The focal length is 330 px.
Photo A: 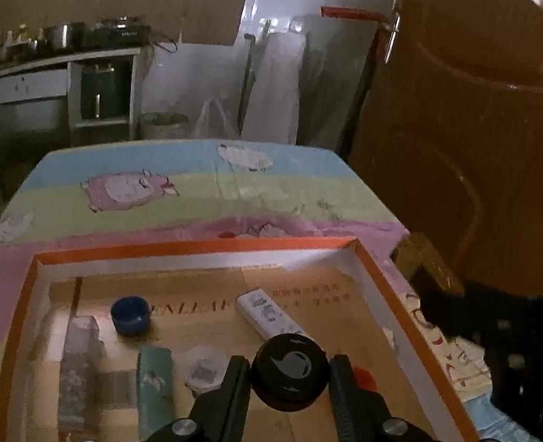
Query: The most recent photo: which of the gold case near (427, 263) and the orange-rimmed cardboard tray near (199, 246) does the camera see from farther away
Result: The orange-rimmed cardboard tray is further away.
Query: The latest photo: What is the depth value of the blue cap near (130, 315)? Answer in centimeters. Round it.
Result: The camera is 21 centimeters from the blue cap near (130, 315).
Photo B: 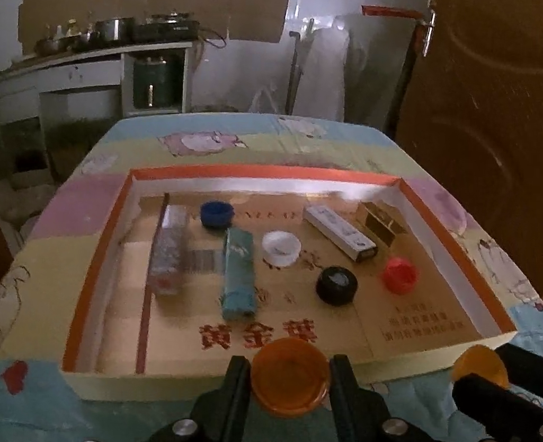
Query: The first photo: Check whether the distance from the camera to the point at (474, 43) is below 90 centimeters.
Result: Yes.
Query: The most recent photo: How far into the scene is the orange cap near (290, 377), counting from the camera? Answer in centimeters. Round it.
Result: Approximately 11 centimeters.
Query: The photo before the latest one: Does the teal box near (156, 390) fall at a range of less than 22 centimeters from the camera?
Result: Yes.
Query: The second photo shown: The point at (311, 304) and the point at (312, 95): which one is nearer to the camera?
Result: The closer one is the point at (311, 304).
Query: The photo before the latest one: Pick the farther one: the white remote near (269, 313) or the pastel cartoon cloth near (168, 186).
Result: I think the pastel cartoon cloth.
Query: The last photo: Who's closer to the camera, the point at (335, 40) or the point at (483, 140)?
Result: The point at (483, 140).
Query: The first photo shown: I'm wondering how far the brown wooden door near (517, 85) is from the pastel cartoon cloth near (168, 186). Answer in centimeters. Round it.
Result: roughly 65 centimeters
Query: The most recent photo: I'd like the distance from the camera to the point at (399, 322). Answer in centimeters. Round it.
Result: It's about 22 centimeters away.
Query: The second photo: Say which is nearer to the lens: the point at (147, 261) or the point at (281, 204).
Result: I'd say the point at (147, 261).
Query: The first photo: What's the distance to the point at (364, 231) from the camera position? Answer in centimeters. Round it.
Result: 39 centimeters, roughly.
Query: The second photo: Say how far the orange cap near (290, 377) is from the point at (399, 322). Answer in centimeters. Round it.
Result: 14 centimeters or so.
